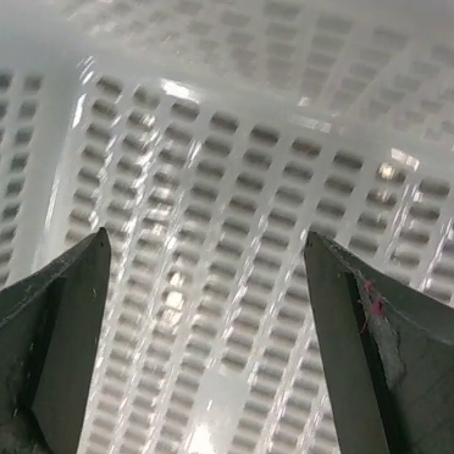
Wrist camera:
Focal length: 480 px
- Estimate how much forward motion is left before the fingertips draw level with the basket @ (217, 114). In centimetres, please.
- around 5.5 centimetres
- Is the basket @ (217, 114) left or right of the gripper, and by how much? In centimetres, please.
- right: 0.4 centimetres
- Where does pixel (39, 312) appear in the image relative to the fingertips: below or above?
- below
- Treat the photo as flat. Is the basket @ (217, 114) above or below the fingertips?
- above
